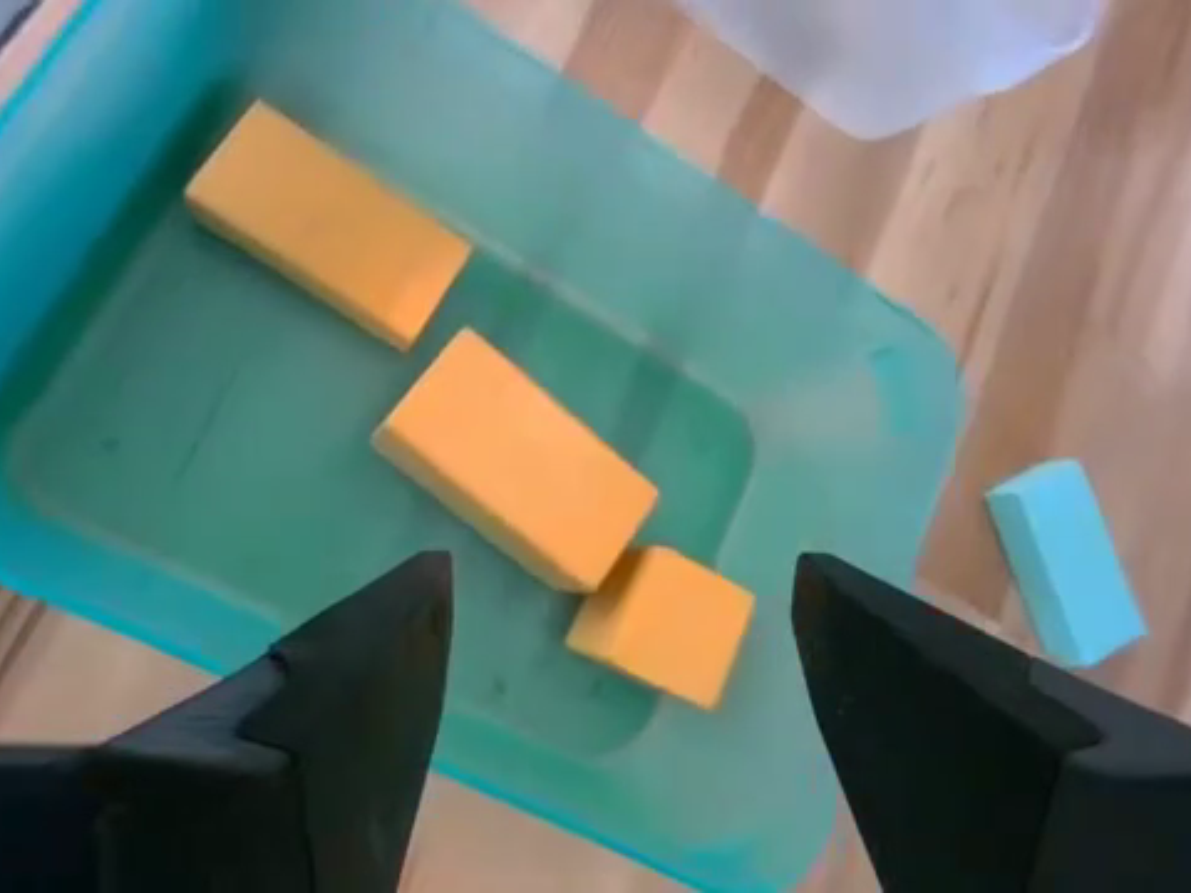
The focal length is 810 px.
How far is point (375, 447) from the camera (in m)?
0.20
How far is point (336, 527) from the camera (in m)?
0.19
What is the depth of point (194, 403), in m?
0.19
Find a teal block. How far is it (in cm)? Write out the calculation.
Position in the image: (1045, 517)
Endpoints: (1029, 472), (1103, 658)
Span in the image = √((1103 − 1029)² + (658 − 472)²) = 200 px
Actual span ≈ 6.3 cm
Distance = focal length × actual span ÷ span in the image = 810 × 6.3 ÷ 200 = 25.5 cm
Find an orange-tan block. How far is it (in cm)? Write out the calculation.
Position in the image: (666, 618)
Endpoints: (638, 679), (691, 562)
Span in the image = √((691 − 638)² + (679 − 562)²) = 128 px
Actual span ≈ 3.0 cm
Distance = focal length × actual span ÷ span in the image = 810 × 3.0 ÷ 128 = 19.0 cm
